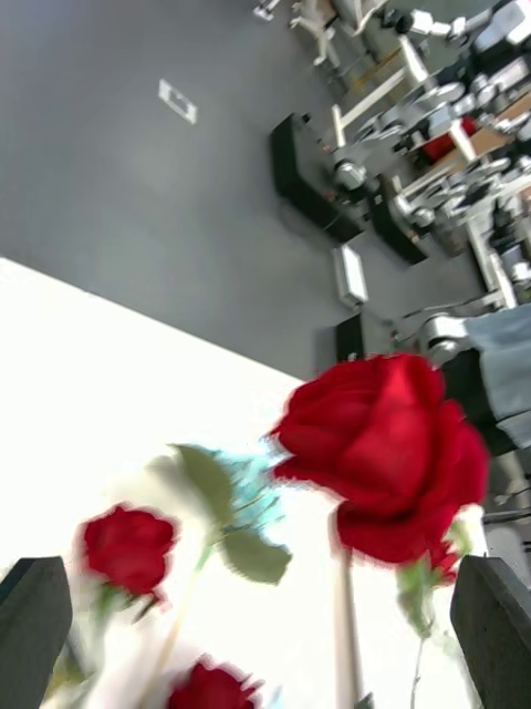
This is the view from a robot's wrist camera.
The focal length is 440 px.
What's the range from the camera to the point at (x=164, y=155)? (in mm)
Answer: approximately 1917mm
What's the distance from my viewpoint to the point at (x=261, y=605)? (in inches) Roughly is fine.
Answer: approximately 19in
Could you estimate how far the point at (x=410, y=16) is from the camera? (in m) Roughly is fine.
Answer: approximately 2.29m
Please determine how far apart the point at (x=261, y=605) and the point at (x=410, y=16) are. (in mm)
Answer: approximately 2868mm
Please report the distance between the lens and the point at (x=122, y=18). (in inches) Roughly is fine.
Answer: approximately 82in
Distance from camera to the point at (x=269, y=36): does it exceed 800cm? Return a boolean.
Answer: false
